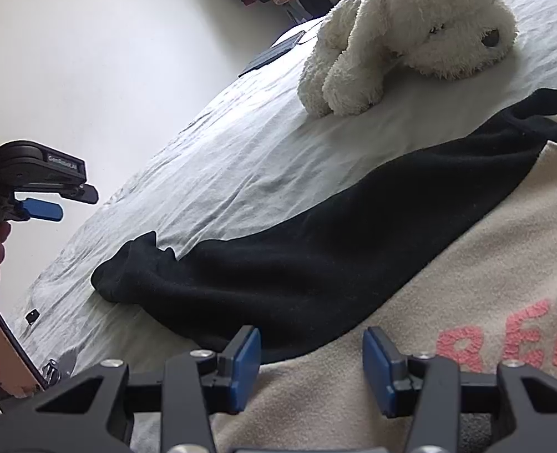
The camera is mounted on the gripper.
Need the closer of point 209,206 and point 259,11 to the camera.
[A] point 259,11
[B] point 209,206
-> B
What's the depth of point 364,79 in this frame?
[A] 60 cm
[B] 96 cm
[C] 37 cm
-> C
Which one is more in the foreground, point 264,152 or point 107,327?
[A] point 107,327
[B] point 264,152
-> A
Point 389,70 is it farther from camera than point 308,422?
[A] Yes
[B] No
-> A
